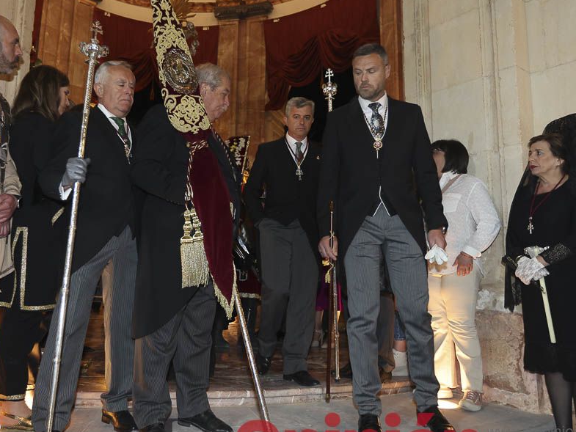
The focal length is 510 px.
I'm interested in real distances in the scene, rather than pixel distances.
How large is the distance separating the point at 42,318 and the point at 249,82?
8.79 metres

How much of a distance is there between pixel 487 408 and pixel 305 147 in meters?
2.16

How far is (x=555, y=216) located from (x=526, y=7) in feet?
5.82

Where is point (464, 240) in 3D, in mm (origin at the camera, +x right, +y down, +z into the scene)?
(1138, 153, 3470)

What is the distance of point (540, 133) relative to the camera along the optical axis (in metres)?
3.78

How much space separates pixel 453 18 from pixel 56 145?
10.5 ft

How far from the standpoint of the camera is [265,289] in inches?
146

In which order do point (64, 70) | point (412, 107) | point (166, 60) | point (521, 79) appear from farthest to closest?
point (64, 70), point (521, 79), point (412, 107), point (166, 60)

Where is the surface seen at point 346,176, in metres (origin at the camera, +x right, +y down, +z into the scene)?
(0.31, -0.22, 2.82)

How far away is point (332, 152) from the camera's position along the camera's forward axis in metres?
2.86

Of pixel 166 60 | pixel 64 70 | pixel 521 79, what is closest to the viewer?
pixel 166 60

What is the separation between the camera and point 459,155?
3684 millimetres

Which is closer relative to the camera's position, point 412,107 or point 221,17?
point 412,107

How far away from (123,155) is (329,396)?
1951mm

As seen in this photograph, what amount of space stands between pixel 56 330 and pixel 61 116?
3.44 feet

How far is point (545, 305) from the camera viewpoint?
311cm

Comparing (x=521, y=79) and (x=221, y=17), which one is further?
(x=221, y=17)

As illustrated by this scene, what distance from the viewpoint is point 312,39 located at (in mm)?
9620

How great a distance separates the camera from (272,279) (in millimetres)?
3691

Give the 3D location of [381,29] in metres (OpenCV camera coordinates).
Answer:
(1.56, -3.14, 8.64)

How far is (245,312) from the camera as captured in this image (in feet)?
15.9

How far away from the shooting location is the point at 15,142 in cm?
251

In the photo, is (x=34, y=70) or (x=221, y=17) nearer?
(x=34, y=70)
